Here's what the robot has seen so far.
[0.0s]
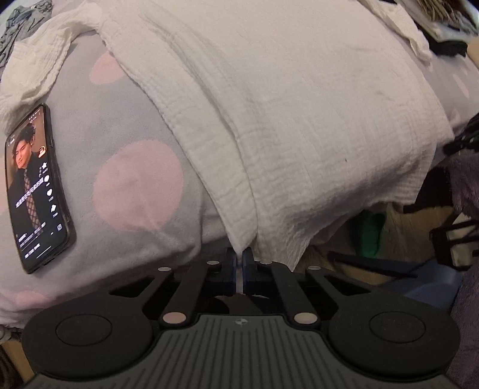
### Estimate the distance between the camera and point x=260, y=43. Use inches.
7.2 in.

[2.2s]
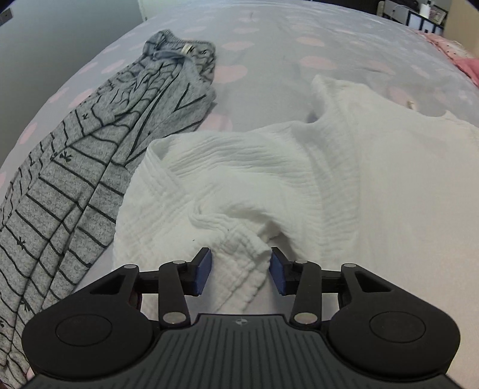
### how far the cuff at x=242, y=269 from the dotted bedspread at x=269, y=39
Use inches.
20.5 in.

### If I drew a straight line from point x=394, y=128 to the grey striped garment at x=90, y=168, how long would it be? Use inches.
15.4 in.

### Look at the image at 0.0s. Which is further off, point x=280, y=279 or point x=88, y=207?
Point x=88, y=207.

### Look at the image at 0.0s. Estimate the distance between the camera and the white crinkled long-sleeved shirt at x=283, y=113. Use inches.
6.4 in.

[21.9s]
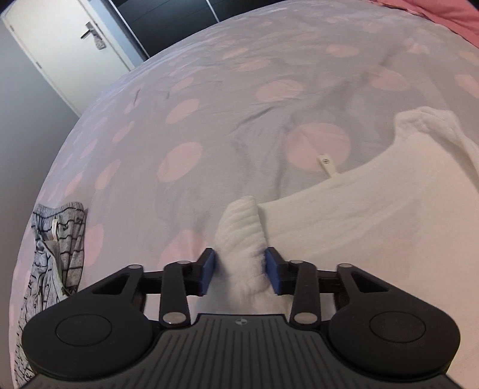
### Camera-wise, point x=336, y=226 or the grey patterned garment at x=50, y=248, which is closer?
Point x=336, y=226.

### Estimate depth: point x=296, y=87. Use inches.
11.4 in.

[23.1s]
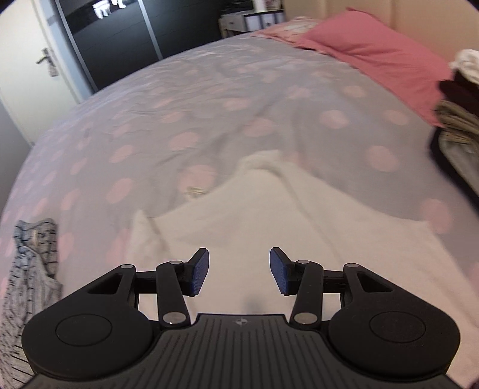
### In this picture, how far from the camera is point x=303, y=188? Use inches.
13.4 in.

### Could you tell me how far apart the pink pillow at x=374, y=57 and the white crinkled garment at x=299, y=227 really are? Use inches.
27.7 in.

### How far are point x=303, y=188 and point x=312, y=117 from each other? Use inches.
8.3 in.

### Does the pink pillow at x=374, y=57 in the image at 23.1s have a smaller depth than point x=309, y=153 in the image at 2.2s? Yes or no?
No.

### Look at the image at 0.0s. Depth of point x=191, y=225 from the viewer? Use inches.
5.6 in.

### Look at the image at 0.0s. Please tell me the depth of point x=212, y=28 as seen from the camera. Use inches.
7.2 in.

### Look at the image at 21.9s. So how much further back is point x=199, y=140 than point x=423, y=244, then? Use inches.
6.8 in.

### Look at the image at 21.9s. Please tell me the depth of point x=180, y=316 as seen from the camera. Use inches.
2.4 in.

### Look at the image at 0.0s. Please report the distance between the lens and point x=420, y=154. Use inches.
7.7 in.

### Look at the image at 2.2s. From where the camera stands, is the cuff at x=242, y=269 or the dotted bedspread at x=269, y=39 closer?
The cuff.

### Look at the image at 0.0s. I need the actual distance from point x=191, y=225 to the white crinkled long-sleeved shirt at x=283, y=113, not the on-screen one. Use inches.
4.2 in.

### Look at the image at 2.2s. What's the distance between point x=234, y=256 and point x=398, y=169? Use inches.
8.3 in.

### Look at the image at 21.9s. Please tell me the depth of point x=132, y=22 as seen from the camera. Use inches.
54.1 in.

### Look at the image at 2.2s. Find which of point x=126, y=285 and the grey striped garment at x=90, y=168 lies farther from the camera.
The grey striped garment at x=90, y=168.

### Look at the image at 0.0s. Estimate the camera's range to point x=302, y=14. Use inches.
8.4 in.

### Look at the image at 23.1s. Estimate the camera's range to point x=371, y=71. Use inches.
22.2 in.

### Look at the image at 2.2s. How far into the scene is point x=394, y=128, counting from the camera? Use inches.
9.8 in.

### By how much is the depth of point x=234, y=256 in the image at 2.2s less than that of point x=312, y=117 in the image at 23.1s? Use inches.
12.0 in.

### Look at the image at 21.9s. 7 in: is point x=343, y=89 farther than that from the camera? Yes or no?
Yes.

